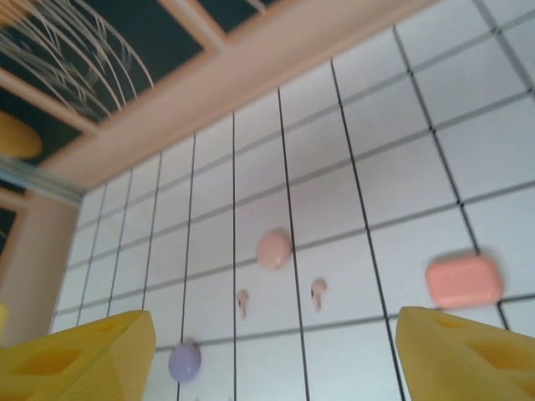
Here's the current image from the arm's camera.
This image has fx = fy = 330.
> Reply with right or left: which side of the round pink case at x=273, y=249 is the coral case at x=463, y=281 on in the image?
right
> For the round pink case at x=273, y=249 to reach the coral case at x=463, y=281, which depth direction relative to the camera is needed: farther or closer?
closer
